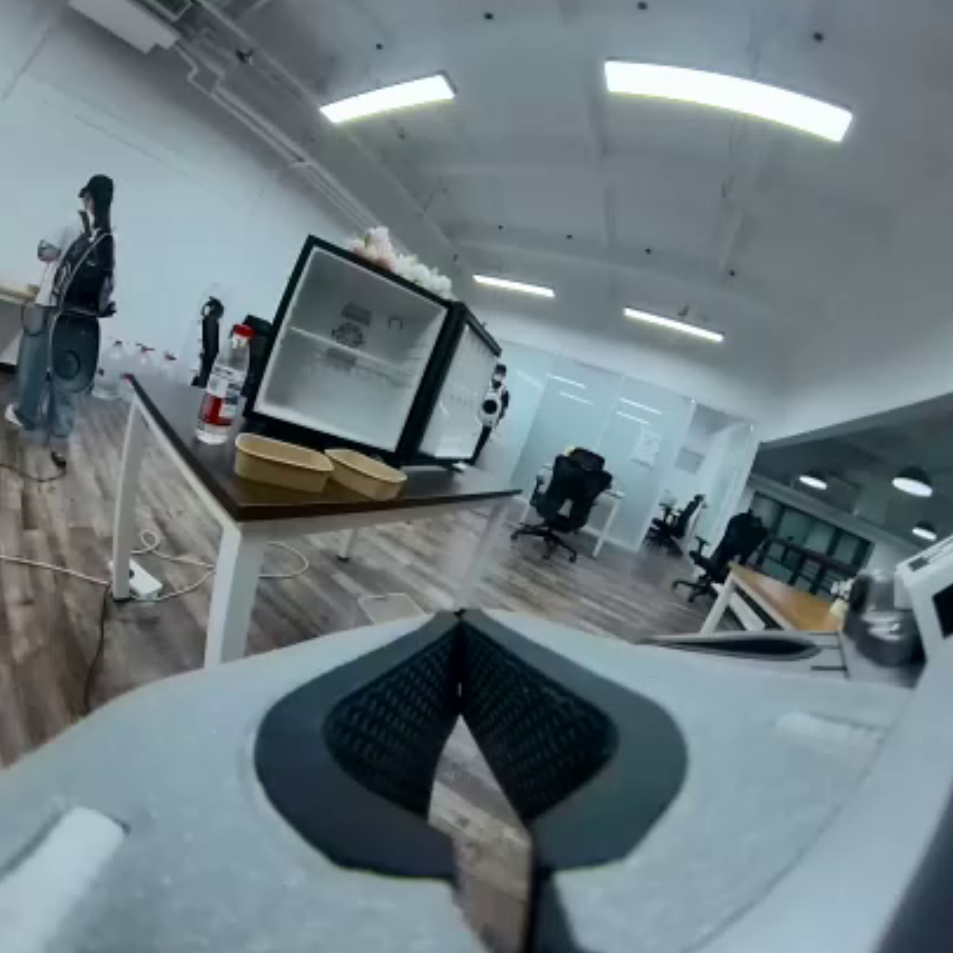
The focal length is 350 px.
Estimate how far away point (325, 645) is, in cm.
8.3
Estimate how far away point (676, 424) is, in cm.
469.3
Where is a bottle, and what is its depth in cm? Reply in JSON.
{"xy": [222, 398], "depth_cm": 59.1}
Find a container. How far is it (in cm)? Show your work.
Location: (264, 462)
Opposite edges: (235, 453), (330, 473)
Span in pixels = √((330 − 235)² + (473 − 453)²) = 97 px
Physical span ≈ 15.9 cm
Distance = focal length × physical span / span in pixels = 350 × 15.9 / 97 = 57.4 cm
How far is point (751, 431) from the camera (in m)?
4.320
